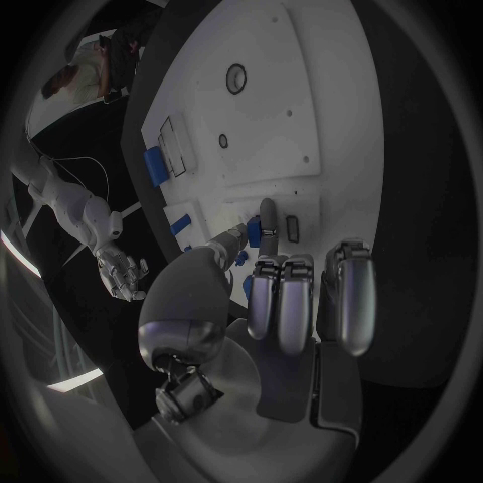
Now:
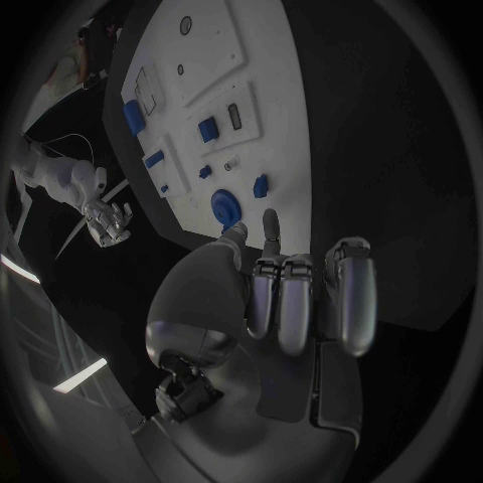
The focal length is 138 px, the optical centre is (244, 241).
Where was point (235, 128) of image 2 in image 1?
[291, 240]
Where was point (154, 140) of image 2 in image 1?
[179, 198]
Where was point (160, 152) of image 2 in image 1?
[187, 217]
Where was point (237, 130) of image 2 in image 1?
[293, 243]
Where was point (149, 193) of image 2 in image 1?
[167, 236]
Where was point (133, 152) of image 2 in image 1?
[152, 193]
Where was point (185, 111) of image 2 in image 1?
[224, 188]
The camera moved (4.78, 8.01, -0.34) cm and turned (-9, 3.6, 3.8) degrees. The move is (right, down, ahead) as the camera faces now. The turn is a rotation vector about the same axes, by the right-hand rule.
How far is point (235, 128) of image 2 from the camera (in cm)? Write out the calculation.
In image 1: (291, 240)
Lens distortion: too large to triangulate
Estimated depth ≈ 14.0 cm
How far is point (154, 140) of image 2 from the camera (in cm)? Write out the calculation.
In image 1: (179, 198)
Lens distortion: too large to triangulate
Estimated depth ≈ 23.8 cm
